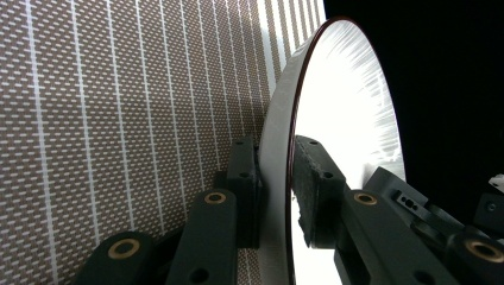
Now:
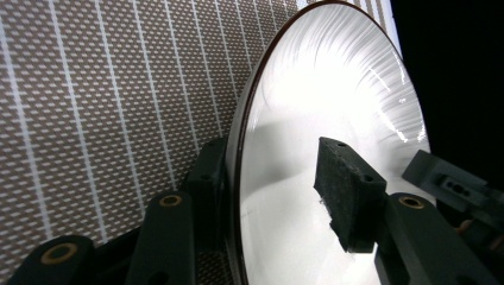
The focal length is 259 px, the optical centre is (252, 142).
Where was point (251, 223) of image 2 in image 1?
hidden
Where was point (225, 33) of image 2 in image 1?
[205, 48]
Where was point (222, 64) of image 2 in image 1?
[202, 72]
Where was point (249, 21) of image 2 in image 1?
[224, 42]
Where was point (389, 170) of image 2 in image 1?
hidden
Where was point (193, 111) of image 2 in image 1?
[175, 106]
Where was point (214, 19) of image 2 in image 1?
[198, 35]
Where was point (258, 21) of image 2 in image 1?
[231, 44]
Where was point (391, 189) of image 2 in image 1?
hidden
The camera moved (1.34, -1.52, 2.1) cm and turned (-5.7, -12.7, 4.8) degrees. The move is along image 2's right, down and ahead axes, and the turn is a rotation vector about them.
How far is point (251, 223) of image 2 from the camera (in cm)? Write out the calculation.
In image 1: hidden, so can't triangulate
Depth by eye ≈ 9.1 cm
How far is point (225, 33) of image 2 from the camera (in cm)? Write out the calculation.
In image 1: (205, 48)
Lens distortion: small
With the camera's turn undone = (205, 48) rotated by (5.7, 12.7, -4.8) degrees = (253, 22)
Parallax in x = 253 - 225 = 28 px
Pixels from centre = 253 - 252 = 1 px
Depth = (focal length · move right - pixels from centre · move ahead) / parallax = (259 · 1.34 - 1 · 2.1) / 28 = (347.06 - 2.1) / 28 = 344.96 / 28 = 12.3 cm
